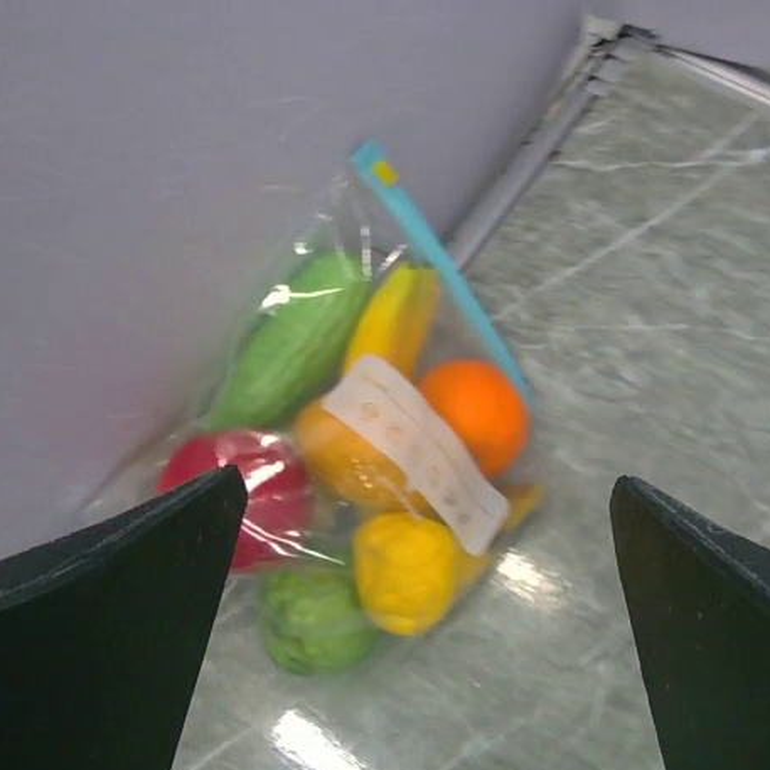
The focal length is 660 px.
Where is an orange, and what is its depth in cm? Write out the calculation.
Location: (474, 396)
Edges: (446, 362), (518, 454)
Span in pixels = √((518 - 446)² + (454 - 362)²) = 117 px
Actual span ≈ 7.0 cm
Depth = focal length × actual span / span in pixels = 660 × 7.0 / 117 = 39.5 cm
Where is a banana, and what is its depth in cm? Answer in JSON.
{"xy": [398, 315], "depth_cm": 37.0}
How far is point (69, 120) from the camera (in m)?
0.216
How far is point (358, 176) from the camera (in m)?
0.372
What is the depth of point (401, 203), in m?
0.369
